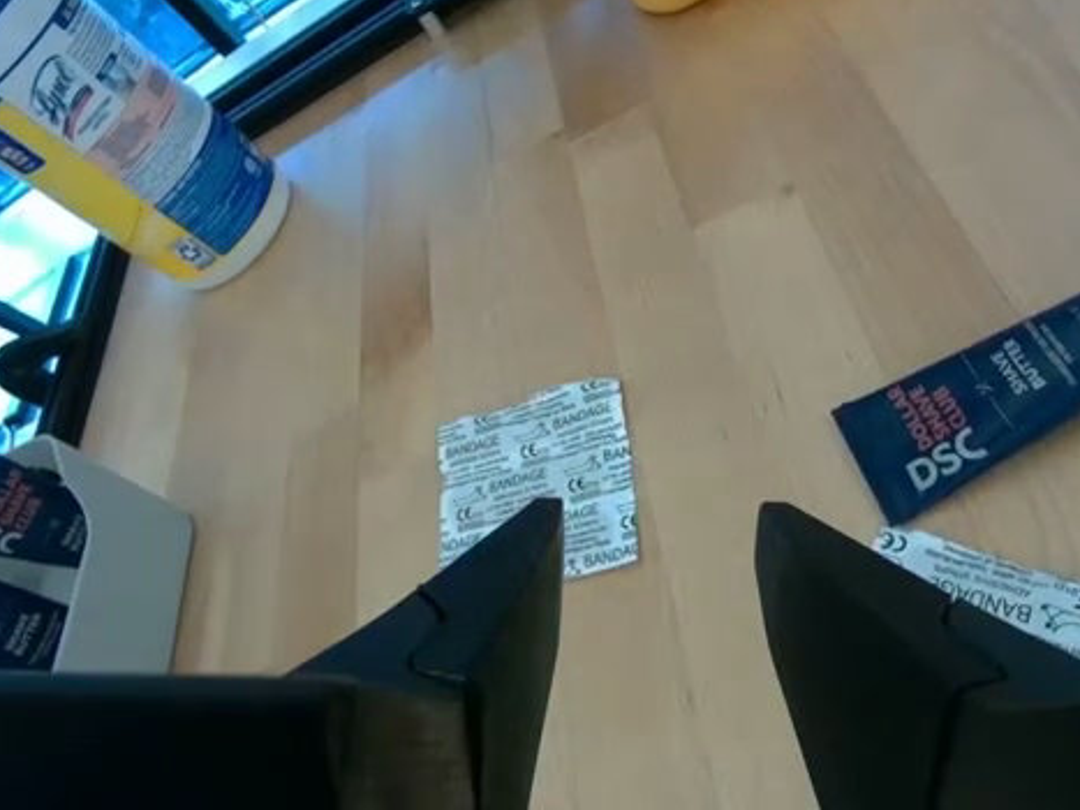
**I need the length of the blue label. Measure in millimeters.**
About 71mm.

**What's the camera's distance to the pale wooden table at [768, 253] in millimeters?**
About 309mm.

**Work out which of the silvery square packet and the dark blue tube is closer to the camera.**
The dark blue tube.

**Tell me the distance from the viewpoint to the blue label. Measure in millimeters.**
About 468mm.

